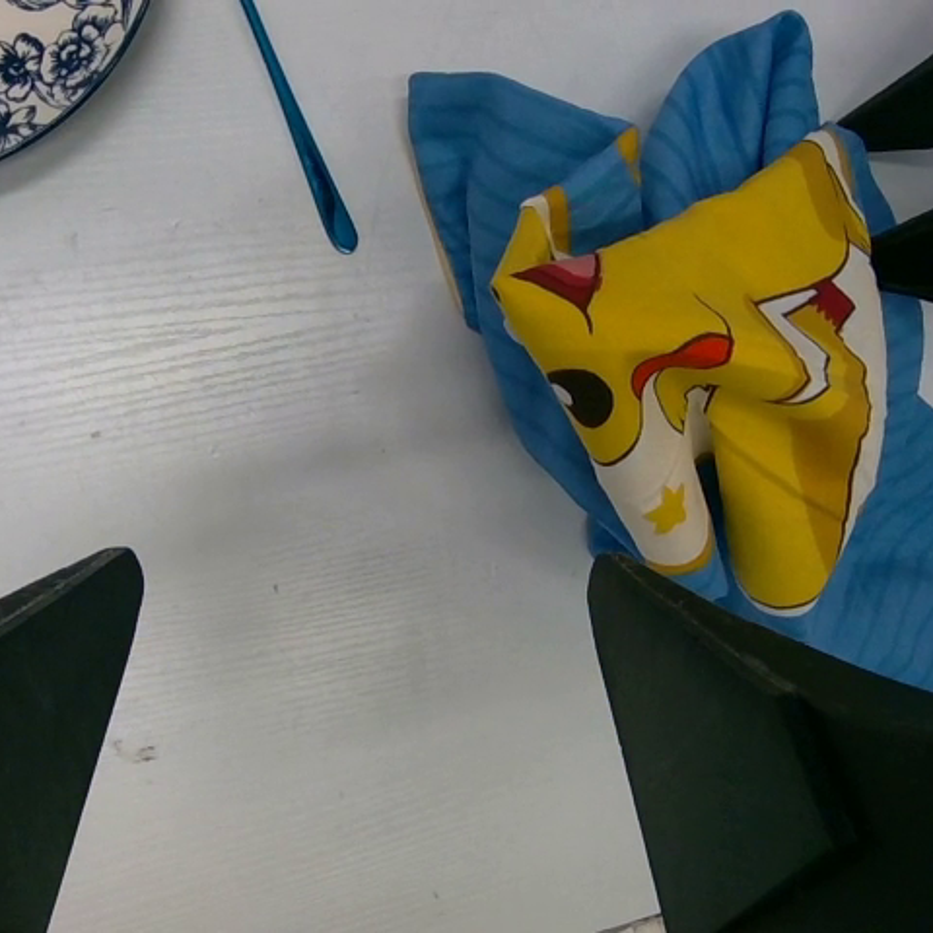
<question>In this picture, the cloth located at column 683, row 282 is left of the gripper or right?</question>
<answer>Right, judging by the image.</answer>
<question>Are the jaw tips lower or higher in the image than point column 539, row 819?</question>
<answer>The jaw tips are higher in the image.</answer>
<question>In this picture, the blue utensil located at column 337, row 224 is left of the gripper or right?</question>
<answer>Left, judging by the image.</answer>
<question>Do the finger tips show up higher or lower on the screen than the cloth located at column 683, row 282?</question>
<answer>In the image, the finger tips appear lower than the cloth located at column 683, row 282.</answer>
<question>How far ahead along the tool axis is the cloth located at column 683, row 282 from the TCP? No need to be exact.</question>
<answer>About 9 cm.</answer>
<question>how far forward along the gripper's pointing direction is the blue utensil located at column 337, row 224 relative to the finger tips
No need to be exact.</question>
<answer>19 cm in the pointing direction.</answer>
